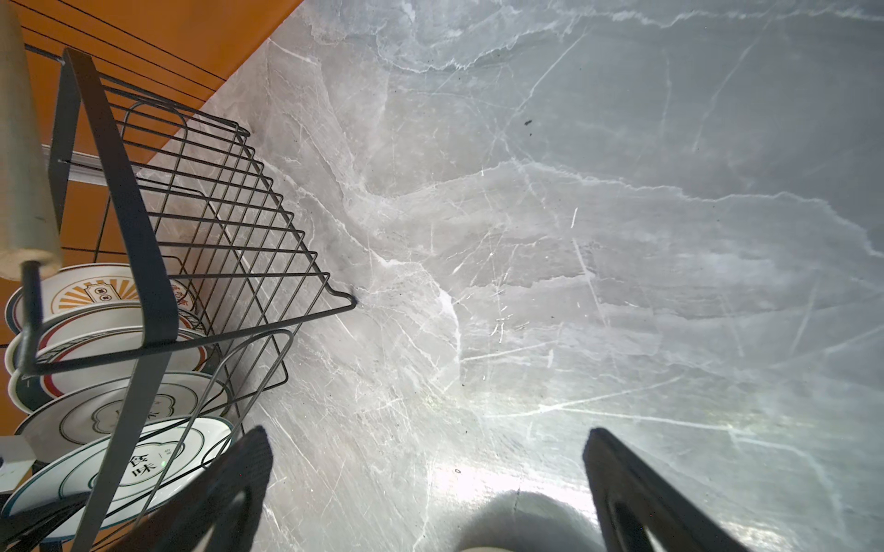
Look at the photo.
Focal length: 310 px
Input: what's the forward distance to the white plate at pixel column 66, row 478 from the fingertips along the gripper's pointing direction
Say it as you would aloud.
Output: Thirteen centimetres.
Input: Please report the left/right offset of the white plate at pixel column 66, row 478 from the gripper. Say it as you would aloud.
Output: Left by thirty-six centimetres.
